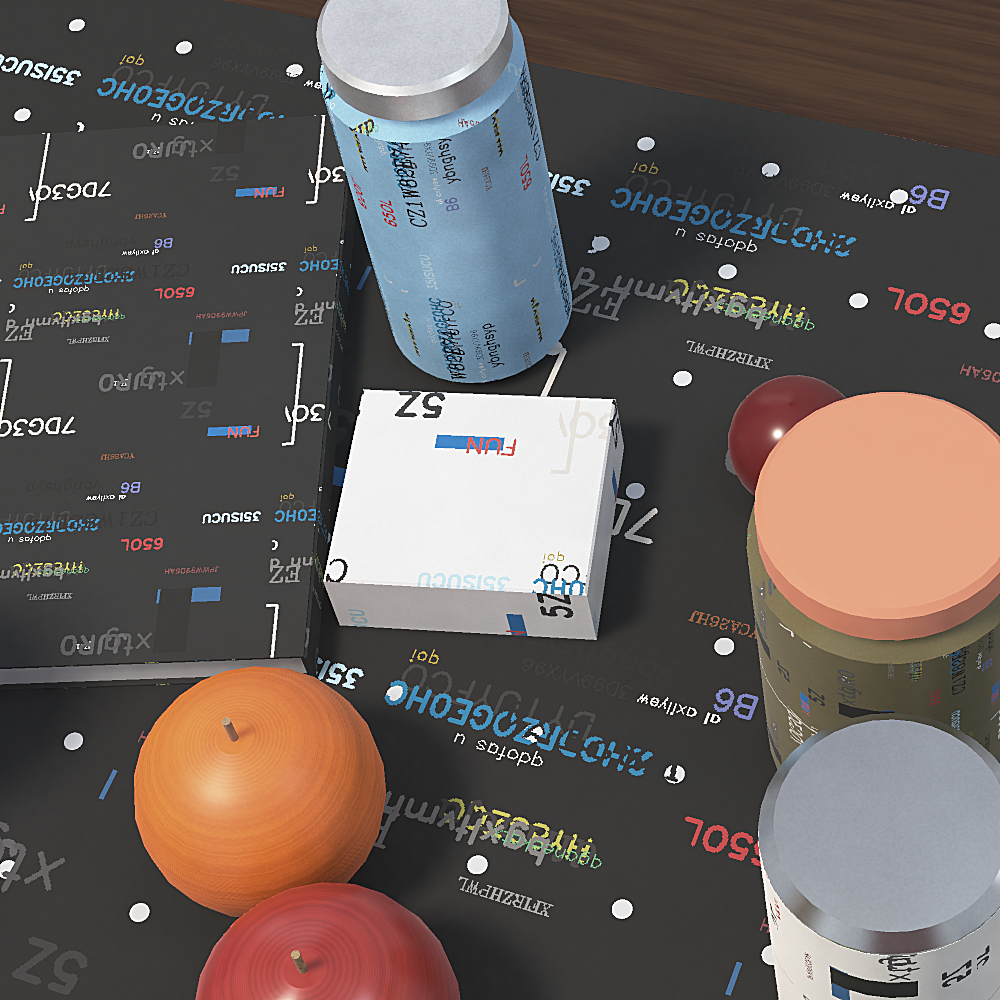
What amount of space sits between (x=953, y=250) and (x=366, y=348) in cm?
20.4

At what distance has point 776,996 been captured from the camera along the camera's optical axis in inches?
29.69

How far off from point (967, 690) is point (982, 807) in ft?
0.202

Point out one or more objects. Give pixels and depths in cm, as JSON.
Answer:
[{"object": "jar", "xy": [879, 569], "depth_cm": 67.3}]

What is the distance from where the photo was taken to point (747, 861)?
0.778 m

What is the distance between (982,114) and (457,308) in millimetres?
1107

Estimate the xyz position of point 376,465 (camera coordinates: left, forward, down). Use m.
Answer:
(0.040, 0.840, -0.011)

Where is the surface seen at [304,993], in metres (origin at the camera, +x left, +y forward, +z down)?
(0.053, 0.700, 0.133)

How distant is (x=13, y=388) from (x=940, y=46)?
1165 millimetres

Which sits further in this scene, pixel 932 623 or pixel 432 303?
pixel 432 303

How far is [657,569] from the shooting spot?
83.8 centimetres

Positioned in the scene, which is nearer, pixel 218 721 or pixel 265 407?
pixel 218 721

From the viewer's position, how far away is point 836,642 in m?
0.683

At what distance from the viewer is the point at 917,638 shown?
678 mm

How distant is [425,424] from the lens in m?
0.846

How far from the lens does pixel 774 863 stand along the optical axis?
25.42 inches

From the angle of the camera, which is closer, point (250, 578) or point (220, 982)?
point (220, 982)

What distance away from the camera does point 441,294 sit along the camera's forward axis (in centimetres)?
84.0
